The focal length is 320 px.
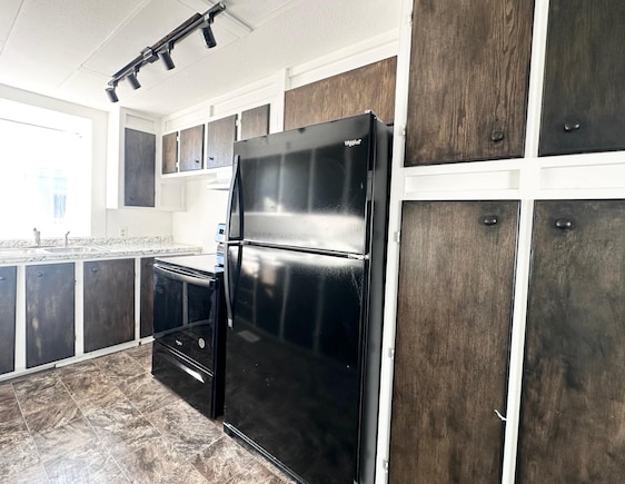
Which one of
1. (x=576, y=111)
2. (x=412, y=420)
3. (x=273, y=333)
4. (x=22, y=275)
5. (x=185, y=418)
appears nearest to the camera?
(x=576, y=111)

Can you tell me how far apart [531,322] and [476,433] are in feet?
1.58

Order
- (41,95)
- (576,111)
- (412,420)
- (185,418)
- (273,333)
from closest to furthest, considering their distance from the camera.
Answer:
(576,111), (412,420), (273,333), (185,418), (41,95)

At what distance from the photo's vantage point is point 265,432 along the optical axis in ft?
5.73

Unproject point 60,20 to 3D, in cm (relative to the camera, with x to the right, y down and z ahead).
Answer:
(-143, -125, 182)

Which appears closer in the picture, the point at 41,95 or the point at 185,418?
the point at 185,418

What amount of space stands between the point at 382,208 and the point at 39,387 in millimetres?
2885

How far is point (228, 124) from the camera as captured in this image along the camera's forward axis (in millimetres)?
2789

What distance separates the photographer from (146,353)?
10.2ft

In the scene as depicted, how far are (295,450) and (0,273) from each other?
2.57 m

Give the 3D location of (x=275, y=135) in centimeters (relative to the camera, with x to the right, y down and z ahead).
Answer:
(-19, -54, 165)

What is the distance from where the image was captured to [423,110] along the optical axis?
137 cm

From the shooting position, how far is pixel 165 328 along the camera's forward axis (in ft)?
8.07

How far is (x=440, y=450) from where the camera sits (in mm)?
1321

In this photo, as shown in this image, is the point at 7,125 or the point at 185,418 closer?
the point at 185,418

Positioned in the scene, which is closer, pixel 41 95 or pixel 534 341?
pixel 534 341

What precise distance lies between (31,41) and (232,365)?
2422 millimetres

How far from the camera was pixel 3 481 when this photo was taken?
1.54 meters

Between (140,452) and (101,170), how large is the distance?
114 inches

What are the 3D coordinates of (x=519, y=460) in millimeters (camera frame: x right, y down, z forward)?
(728, 768, 1151)

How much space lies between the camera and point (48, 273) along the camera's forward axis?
266 centimetres

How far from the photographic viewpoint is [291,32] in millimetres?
1901

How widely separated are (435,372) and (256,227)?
1.09 meters
